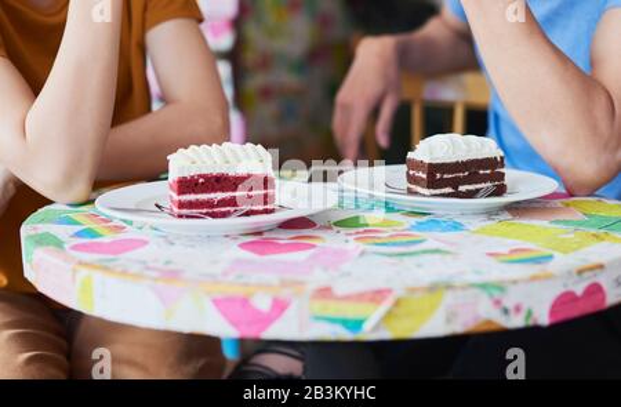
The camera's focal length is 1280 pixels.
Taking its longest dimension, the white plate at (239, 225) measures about 0.23 m.
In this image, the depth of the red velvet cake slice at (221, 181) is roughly 1.22 m.
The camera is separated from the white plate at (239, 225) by 1.16 m.
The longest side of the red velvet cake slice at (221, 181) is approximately 0.10 m.
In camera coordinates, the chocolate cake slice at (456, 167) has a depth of 1.29 m.
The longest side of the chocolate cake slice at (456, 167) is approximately 0.10 m.
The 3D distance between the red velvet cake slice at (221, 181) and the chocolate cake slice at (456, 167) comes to 0.24 m.
